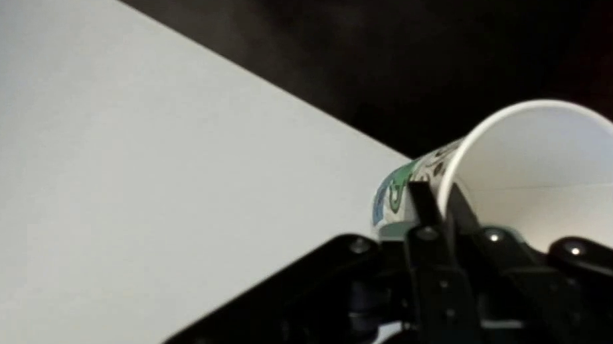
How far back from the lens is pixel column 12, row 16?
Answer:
25.9 cm
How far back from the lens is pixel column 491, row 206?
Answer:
22.3 cm
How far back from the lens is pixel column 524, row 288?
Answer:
9.6 cm
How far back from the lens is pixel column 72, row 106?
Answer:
27.7 cm
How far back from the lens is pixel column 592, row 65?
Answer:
146.2 cm
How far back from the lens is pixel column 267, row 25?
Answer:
125.5 cm
